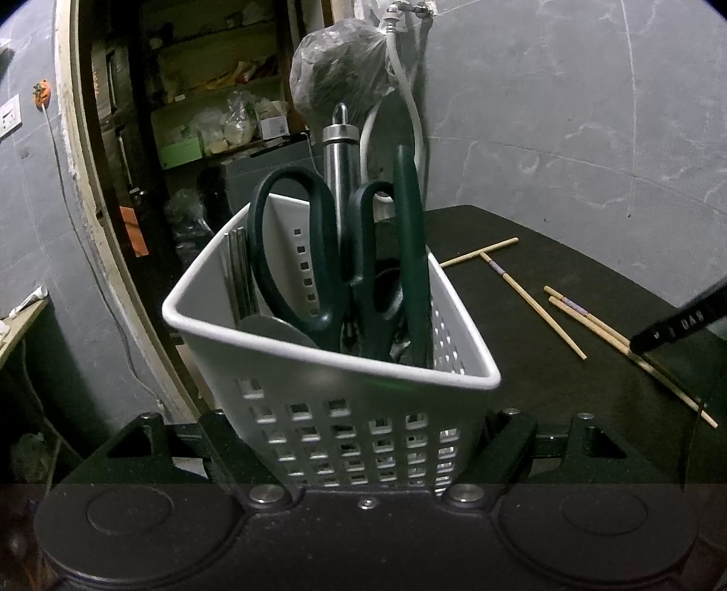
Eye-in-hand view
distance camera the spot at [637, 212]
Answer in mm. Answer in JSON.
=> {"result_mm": 335}
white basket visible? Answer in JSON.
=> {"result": true}
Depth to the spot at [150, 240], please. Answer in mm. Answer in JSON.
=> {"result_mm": 1356}
